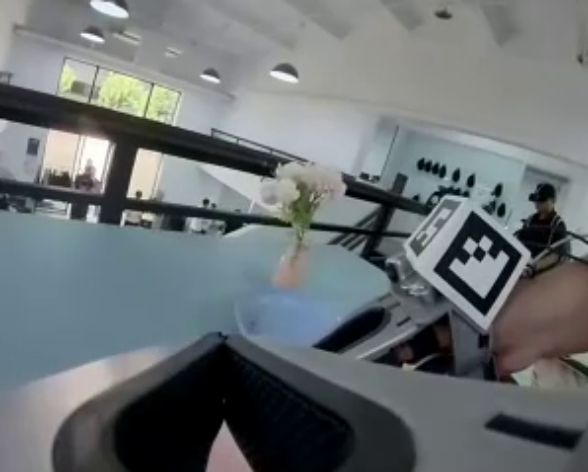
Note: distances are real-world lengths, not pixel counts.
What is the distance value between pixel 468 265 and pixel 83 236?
2.063 ft

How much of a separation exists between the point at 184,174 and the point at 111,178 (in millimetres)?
8057

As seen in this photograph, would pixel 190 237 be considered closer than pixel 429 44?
Yes

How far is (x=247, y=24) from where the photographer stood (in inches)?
203.02

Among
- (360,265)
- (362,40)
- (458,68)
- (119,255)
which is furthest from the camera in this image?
(362,40)

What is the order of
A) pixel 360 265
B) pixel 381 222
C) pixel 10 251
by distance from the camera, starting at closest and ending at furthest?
1. pixel 10 251
2. pixel 360 265
3. pixel 381 222

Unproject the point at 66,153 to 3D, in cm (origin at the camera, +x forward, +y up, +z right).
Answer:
(576.8, 196.2, -557.2)

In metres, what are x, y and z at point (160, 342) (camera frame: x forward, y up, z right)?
(0.377, -0.152, -0.175)

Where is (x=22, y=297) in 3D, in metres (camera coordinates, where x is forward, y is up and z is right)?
(0.301, -0.100, -0.359)

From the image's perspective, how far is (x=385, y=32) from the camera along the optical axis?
474.3 centimetres

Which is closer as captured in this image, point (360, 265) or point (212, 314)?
point (212, 314)

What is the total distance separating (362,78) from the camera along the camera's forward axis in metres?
5.092

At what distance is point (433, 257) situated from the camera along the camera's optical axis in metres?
0.210

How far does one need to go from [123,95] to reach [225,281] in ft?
22.890

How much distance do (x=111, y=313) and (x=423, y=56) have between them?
559.1 cm

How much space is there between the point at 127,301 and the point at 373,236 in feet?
4.924

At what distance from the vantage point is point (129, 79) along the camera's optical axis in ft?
18.005

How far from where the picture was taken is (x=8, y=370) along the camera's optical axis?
0.214m

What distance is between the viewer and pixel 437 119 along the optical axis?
4349mm

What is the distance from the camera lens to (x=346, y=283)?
904 mm

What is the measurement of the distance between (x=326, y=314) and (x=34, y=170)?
804.0 cm

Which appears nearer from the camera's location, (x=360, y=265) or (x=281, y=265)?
(x=281, y=265)

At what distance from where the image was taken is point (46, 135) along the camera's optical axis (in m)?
5.240
